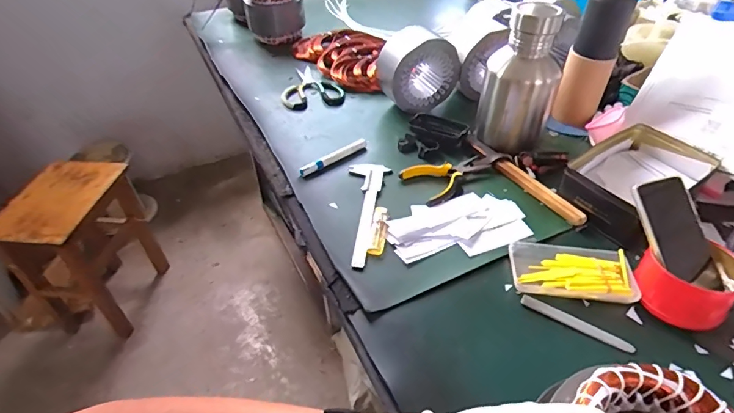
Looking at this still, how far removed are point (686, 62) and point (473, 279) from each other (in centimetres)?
57.1

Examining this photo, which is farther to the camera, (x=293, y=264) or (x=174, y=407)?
(x=293, y=264)

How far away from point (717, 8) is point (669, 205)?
1.000m

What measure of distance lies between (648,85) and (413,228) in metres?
0.543

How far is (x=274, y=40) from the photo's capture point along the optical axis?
44.44 inches

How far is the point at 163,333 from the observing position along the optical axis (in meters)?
1.398

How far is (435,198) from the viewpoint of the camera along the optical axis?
0.690m

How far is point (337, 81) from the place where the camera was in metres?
1.002

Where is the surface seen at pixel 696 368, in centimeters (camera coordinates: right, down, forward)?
(37.1, 18.3, 49.6)

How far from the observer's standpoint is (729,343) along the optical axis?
516 millimetres

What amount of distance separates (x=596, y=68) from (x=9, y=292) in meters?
1.669

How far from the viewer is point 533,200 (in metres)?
0.698

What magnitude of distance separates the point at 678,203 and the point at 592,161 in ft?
0.639

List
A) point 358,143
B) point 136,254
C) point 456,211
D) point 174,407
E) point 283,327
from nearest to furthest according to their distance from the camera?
1. point 174,407
2. point 456,211
3. point 358,143
4. point 283,327
5. point 136,254

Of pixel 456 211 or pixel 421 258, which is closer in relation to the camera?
pixel 421 258

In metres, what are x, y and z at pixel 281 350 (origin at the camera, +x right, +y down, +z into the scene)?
(-0.268, 0.453, 1.386)

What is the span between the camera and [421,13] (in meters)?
1.777

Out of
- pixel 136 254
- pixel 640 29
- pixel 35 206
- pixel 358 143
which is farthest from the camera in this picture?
pixel 136 254

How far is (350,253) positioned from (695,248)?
43.0cm

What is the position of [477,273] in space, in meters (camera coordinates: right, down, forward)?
(0.148, 0.089, 0.586)

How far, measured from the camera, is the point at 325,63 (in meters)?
1.045

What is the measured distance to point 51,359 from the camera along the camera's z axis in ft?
4.694

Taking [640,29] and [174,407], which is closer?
[174,407]
